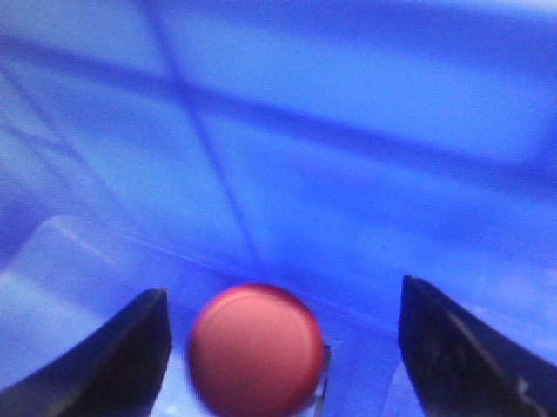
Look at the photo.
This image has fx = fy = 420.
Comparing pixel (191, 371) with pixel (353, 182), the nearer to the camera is pixel (353, 182).
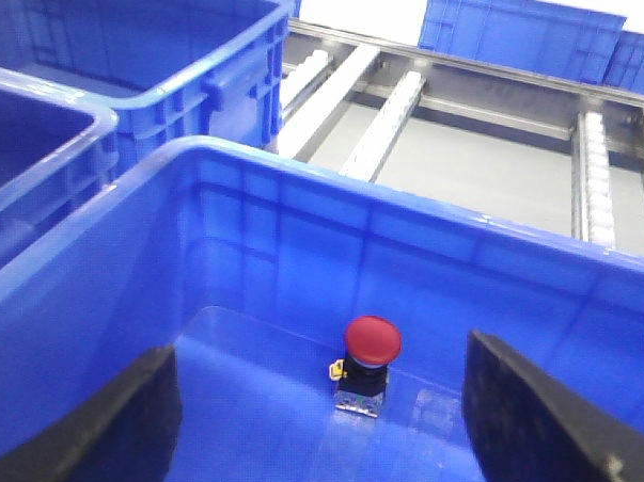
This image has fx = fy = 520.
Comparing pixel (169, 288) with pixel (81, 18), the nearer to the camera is pixel (169, 288).
